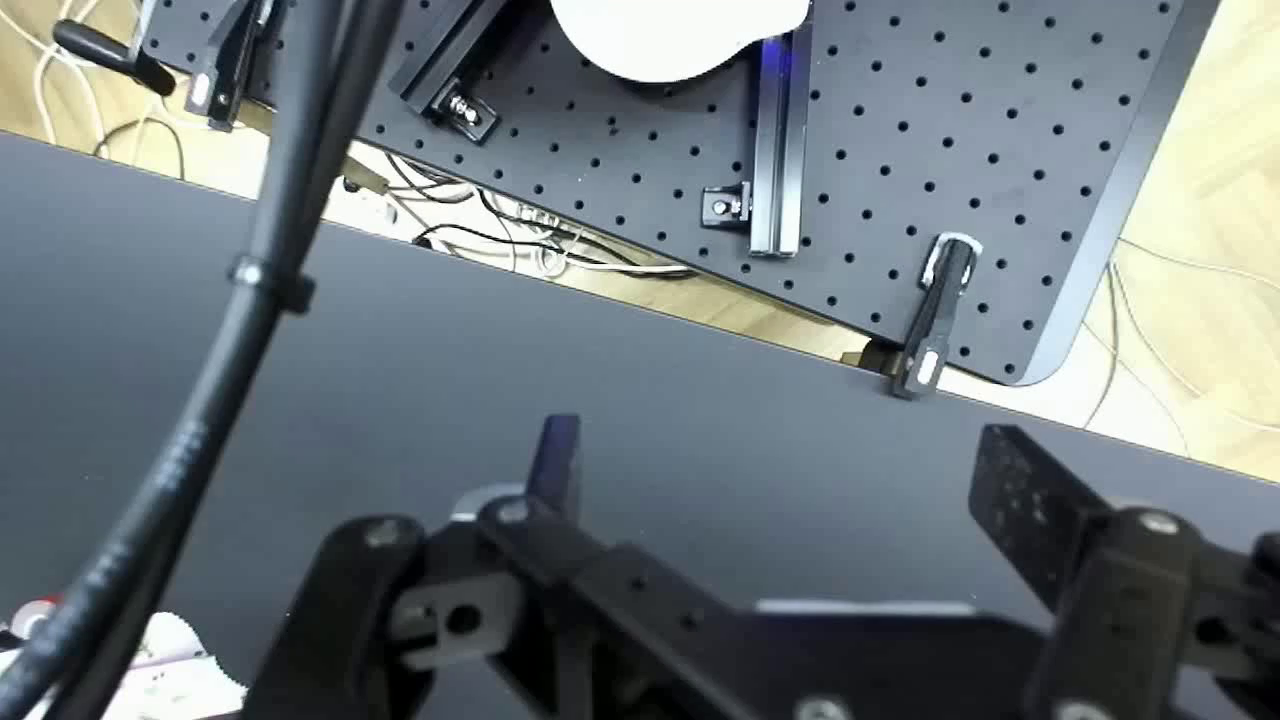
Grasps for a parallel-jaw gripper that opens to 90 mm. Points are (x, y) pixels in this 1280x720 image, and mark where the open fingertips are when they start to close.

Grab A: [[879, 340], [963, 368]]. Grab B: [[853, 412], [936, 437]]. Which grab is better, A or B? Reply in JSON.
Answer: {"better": "A", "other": "misses"}

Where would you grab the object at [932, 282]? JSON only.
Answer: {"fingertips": [[900, 306], [964, 326]]}

